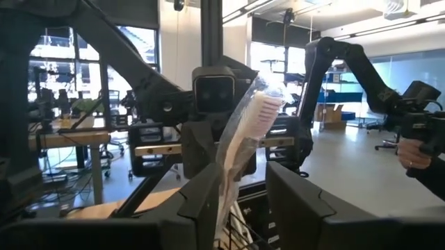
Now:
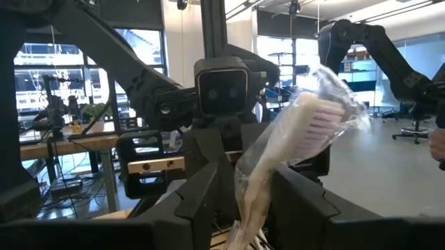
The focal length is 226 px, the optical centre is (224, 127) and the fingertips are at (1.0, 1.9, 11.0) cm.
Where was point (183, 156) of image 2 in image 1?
[180, 144]
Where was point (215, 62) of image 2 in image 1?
[209, 70]
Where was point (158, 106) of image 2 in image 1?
[161, 104]
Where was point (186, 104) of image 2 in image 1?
[186, 103]
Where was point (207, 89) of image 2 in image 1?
[202, 91]
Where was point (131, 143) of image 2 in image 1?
[139, 132]
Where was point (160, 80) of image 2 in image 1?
[165, 82]
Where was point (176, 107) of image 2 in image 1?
[178, 105]
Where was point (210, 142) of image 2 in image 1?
[202, 132]
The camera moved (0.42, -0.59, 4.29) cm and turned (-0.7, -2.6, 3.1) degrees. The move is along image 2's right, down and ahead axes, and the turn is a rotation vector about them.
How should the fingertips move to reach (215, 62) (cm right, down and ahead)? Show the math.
Same point in image 1: (209, 70)
Lens distortion: small
Corrected for the turn = (209, 70) rotated by (0.7, 2.6, -3.1) degrees = (216, 68)
Shift in y = 68 - 62 = 6 px, too small to triangulate
Depth ≈ 20.2 cm
Right of the camera = (x - centre x) × depth / focal length = (215 - 224) × 20.2 / 226 = -0.8 cm
Down from the camera = (y - centre y) × depth / focal length = (62 - 127) × 20.2 / 226 = -5.8 cm
Offset = (right, down, depth) - fingertips = (-0.8, -5.8, 20.2) - (1.0, 1.9, 11.0) = (-1.8, -7.7, 9.2) cm
Between the fingers? no
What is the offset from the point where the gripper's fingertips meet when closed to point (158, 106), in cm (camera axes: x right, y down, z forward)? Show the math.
Same point in image 1: (161, 104)
Lens distortion: small
Corrected for the turn = (161, 104) rotated by (0.7, 2.6, -3.1) degrees = (171, 105)
Shift in x = 171 - 158 = 13 px
Pixels from centre = 171 - 224 = -53 px
Depth = (focal length × move right - pixels from centre × move ahead) / shift = (226 × 0.42 - (-53) × 4.29) / 13 = (94.92 - (-227.37)) / 13 = 322.29 / 13 = 24.8 cm
Right of the camera = (x - centre x) × depth / focal length = (158 - 224) × 24.8 / 226 = -7.2 cm
Down from the camera = (y - centre y) × depth / focal length = (106 - 127) × 24.8 / 226 = -2.3 cm
Offset = (right, down, depth) - fingertips = (-7.2, -2.3, 24.8) - (1.0, 1.9, 11.0) = (-8.2, -4.2, 13.8) cm
Between the fingers? no
